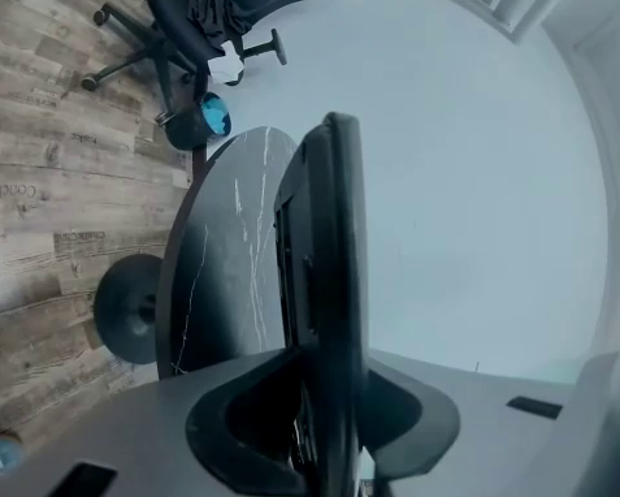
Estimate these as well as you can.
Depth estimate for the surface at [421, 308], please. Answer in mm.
~777 mm
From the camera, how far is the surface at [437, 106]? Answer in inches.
~26.9 in
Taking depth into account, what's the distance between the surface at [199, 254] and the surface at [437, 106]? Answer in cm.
~108.1 cm
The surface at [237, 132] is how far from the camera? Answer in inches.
~35.1 in
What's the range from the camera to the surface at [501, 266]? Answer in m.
~0.677 m
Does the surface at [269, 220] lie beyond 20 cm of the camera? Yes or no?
yes
